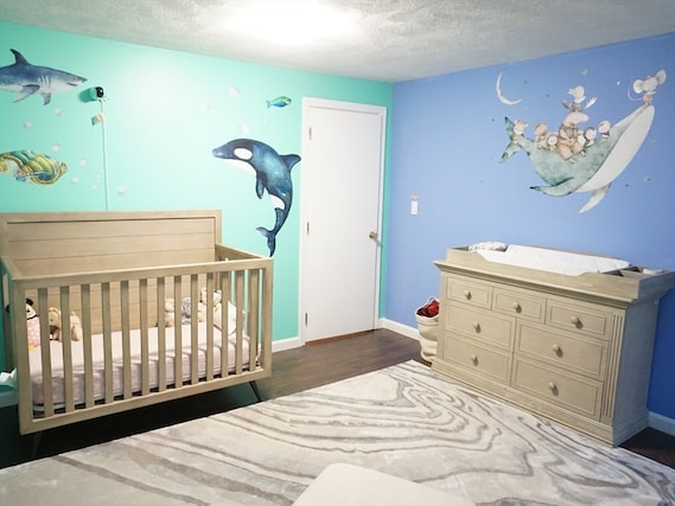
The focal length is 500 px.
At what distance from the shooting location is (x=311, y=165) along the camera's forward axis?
13.1 ft

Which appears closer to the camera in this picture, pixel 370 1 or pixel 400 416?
pixel 370 1

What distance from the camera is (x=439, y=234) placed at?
4111mm

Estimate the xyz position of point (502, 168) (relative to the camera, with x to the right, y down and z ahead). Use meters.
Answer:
(1.18, -0.60, 3.62)

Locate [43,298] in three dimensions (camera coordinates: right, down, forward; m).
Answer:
(-1.34, 0.21, 2.24)

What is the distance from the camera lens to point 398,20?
8.20 feet

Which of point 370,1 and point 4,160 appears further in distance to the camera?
point 4,160

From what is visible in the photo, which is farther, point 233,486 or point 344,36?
point 344,36

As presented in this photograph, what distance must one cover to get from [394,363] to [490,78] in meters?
2.20

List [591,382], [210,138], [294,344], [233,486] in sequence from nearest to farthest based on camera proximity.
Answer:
[233,486], [591,382], [210,138], [294,344]

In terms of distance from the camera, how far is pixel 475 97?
12.3 feet

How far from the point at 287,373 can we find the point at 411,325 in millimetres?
1384

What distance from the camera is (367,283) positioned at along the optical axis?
4.49 m

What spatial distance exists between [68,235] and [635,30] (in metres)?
3.34

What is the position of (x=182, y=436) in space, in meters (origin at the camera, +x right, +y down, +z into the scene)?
(-0.81, 0.95, 2.57)

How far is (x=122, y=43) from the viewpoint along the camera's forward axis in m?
3.05

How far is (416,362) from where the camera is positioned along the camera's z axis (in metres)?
3.80

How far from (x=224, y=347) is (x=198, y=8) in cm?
176

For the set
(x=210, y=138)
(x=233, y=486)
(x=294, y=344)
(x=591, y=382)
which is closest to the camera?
(x=233, y=486)

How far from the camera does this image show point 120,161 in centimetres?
314

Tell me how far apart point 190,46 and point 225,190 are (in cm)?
98

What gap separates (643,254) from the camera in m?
2.90

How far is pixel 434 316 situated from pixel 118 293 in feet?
7.29
